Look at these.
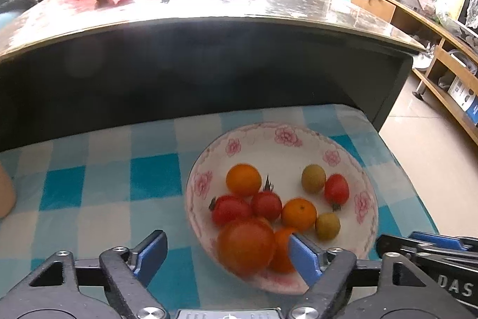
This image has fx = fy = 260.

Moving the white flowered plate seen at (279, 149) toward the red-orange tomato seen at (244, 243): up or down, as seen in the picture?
Down

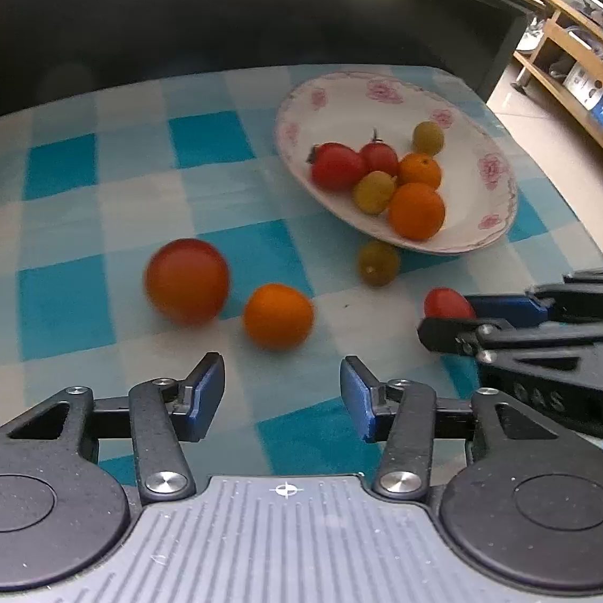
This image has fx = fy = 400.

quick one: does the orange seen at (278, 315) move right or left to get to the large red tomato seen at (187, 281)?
Left

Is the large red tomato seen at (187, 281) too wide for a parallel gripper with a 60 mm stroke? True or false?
False

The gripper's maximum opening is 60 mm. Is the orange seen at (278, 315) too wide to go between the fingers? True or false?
False

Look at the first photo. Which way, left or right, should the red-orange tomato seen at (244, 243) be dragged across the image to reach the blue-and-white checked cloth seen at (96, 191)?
Left

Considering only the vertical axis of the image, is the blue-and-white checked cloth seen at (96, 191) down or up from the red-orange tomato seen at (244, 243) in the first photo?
Up

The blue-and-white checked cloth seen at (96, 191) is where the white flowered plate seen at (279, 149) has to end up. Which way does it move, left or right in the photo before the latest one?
Left

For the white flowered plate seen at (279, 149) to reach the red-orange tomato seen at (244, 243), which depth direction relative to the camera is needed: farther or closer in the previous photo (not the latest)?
Closer

